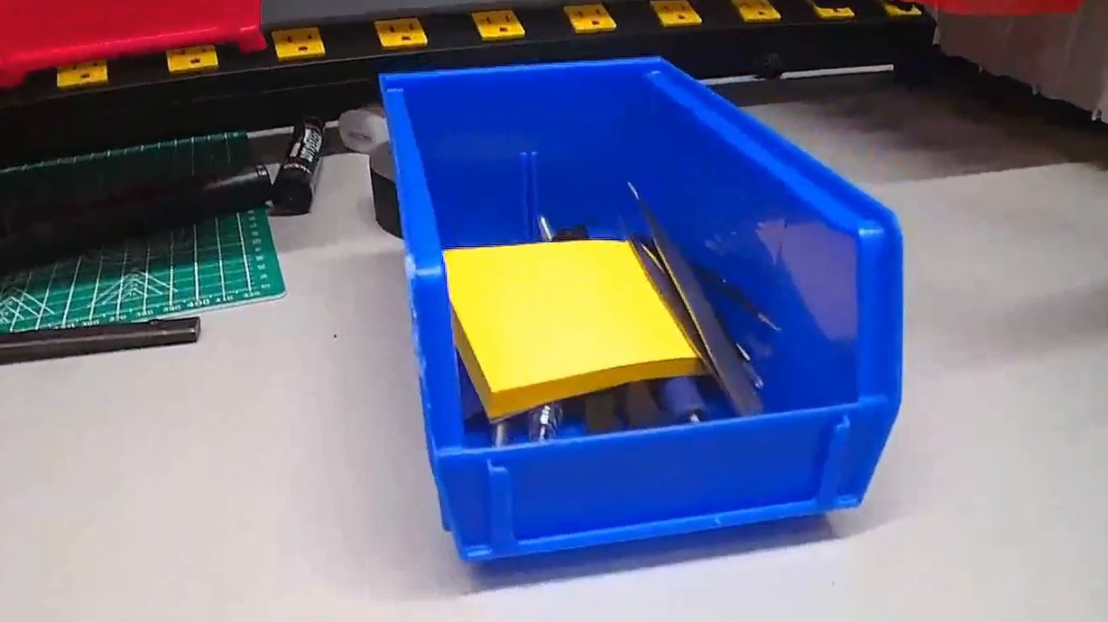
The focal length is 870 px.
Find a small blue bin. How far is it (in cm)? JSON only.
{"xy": [503, 150], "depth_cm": 32.3}
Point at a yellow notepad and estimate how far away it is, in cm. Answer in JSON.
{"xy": [552, 317], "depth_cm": 25.5}
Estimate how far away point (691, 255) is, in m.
0.278
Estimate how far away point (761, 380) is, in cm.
23.9
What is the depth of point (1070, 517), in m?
0.214
